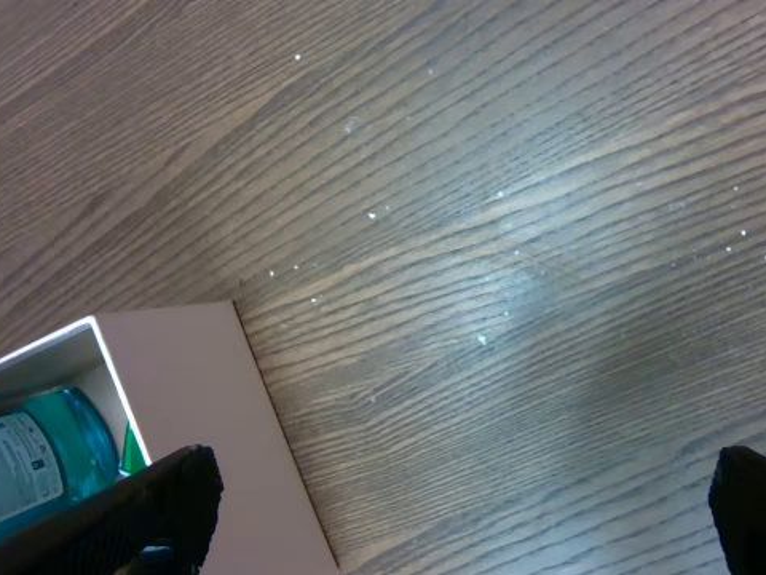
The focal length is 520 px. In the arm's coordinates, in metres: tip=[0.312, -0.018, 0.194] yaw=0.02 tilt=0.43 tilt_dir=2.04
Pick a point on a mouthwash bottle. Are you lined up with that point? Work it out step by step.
Mouthwash bottle: at (35, 457)
Spot straight below the gripper: (529, 331)
Offset right in the image: about -0.290 m
Offset up in the image: about -0.080 m
Image right, in the arm's axes = (cos(yaw), sin(yaw)) = (cos(0.02), sin(0.02)) = (1.000, 0.020)
Image up, in the arm's axes = (-sin(yaw), cos(yaw)) = (-0.020, 1.000)
Move = offset right * image right + offset up * image up = -0.290 * (1.000, 0.020) + (-0.080) * (-0.020, 1.000) = (-0.288, -0.086) m
Goal = tip + move = (0.312, -0.018) + (-0.288, -0.086) = (0.024, -0.104) m
Length of the move = sqrt((-0.288)^2 + (-0.086)^2) = 0.301 m
Lined up (within 0.02 m)? 0.301 >= 0.02, so no
